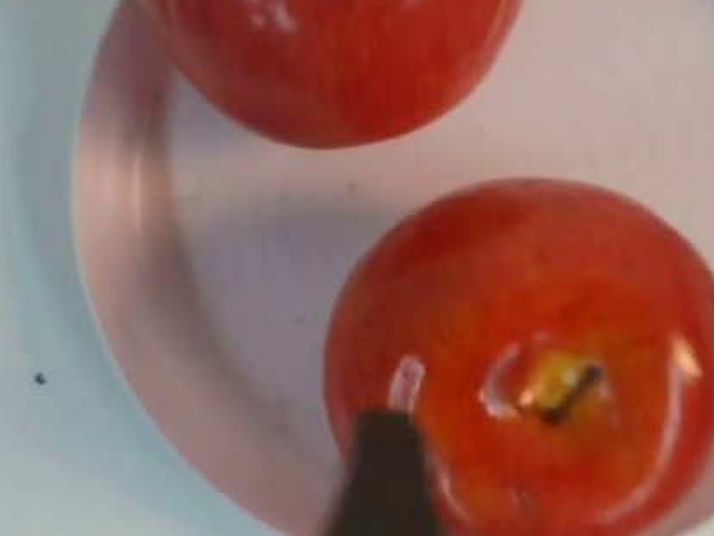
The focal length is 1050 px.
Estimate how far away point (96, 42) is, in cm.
26.7
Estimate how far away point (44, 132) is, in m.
0.270
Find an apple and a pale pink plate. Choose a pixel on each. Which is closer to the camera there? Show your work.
Apple: pixel (548, 330), depth ≈ 18.2 cm
Pale pink plate: pixel (675, 70), depth ≈ 24.9 cm
Comparison: 18.2 < 24.9
Closer: apple
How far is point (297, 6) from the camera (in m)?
0.176
